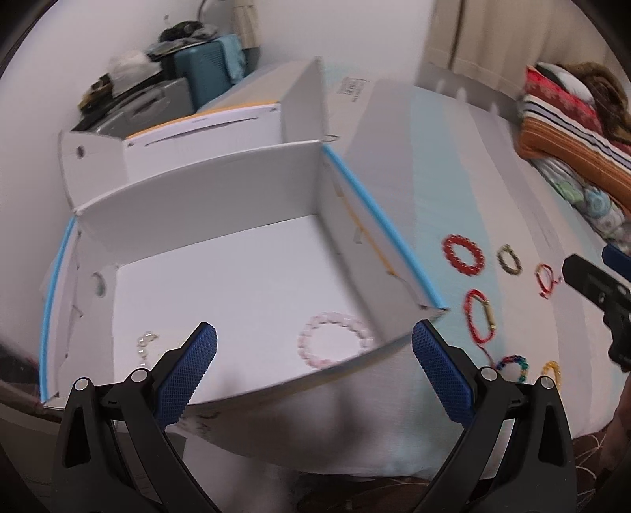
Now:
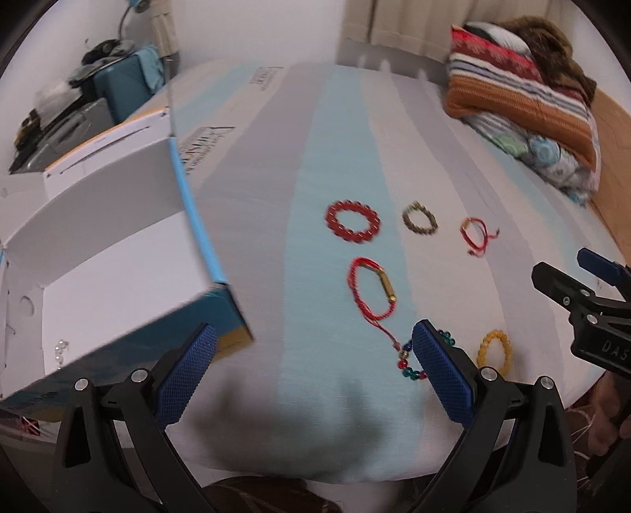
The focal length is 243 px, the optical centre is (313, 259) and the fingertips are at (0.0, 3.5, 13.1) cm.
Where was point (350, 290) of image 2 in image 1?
[466, 316]
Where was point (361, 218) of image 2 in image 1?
[469, 254]
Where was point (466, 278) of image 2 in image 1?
[538, 315]
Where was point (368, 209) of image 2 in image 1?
[474, 246]
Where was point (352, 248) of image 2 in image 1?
[464, 279]
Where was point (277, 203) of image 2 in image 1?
[402, 227]
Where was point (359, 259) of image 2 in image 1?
[472, 290]
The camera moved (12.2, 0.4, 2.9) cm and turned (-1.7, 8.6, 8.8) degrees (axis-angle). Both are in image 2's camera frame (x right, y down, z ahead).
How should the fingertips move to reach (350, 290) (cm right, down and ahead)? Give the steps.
Match in image 1: (466, 316)
Lens distortion: too large to triangulate
Estimated depth ≈ 26.4 cm
Right of the camera = (x − centre x) × depth ÷ focal length = (350 − 313) × 26.4 ÷ 243 = 4.0 cm
Down from the camera = (y − centre y) × depth ÷ focal length = (290 − 259) × 26.4 ÷ 243 = 3.4 cm
Offset = (right, down, depth) − fingertips = (4.0, 3.4, 26.4) − (0.0, 3.5, 13.1) = (4.0, -0.1, 13.3) cm
Would closing now pinch that exact spot? no
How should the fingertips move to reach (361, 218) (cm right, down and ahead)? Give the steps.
Match in image 1: (469, 254)
Lens distortion: too large to triangulate
Estimated depth ≈ 32.5 cm
Right of the camera = (x − centre x) × depth ÷ focal length = (361 − 313) × 32.5 ÷ 243 = 6.4 cm
Down from the camera = (y − centre y) × depth ÷ focal length = (218 − 259) × 32.5 ÷ 243 = -5.5 cm
Offset = (right, down, depth) − fingertips = (6.4, -5.5, 32.5) − (0.0, 3.5, 13.1) = (6.4, -9.0, 19.4) cm
Would closing now pinch that exact spot? no
